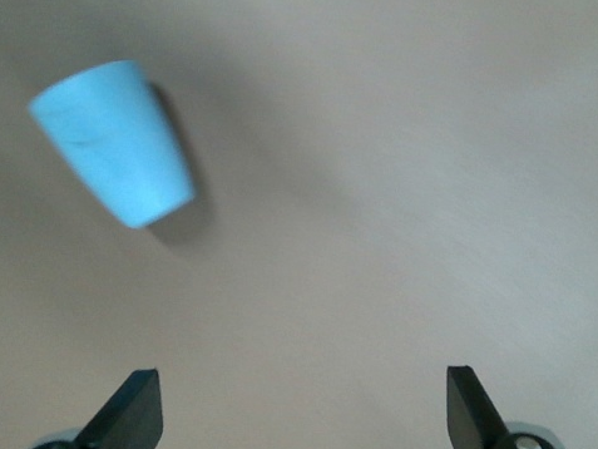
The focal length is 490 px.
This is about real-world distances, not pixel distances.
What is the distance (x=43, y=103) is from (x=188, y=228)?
0.14 metres

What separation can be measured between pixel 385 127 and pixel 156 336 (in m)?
0.26

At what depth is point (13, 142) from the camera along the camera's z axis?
400 millimetres

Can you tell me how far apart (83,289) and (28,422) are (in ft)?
0.44

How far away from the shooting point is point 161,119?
354mm

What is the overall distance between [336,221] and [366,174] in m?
0.04

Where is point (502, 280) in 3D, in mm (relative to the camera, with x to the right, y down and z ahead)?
(161, 44, 375)

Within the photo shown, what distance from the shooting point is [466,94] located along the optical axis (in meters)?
0.35

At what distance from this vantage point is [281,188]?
0.38m

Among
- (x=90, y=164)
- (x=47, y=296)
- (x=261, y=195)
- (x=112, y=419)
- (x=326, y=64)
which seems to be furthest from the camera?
(x=47, y=296)

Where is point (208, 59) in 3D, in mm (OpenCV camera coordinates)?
(-69, -126, 370)

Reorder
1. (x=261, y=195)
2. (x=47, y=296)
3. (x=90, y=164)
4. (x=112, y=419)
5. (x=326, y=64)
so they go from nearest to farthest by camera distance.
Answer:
(x=112, y=419) < (x=90, y=164) < (x=326, y=64) < (x=261, y=195) < (x=47, y=296)

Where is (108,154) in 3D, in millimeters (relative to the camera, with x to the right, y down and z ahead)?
(-124, -46, 325)

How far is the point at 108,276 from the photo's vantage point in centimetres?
41.3

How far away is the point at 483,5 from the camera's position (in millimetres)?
338

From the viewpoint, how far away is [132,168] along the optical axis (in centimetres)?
32.9

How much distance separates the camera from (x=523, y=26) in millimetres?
337

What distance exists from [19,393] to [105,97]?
283 millimetres

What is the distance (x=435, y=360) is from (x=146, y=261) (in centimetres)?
24.9

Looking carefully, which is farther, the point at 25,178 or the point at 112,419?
the point at 25,178

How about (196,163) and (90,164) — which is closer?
(90,164)

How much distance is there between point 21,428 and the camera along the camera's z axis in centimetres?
45.0

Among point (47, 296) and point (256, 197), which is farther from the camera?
point (47, 296)
